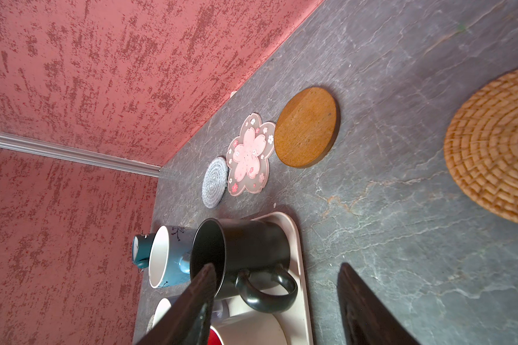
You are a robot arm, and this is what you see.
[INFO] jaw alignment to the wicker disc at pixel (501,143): right 0.16 metres, up 0.04 metres
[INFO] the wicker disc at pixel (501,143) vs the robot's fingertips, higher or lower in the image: higher
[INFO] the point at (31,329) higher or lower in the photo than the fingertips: lower
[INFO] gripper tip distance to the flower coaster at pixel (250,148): 0.30 metres
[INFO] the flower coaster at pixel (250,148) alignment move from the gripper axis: left 0.05 metres, down 0.05 metres
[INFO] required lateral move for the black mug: left
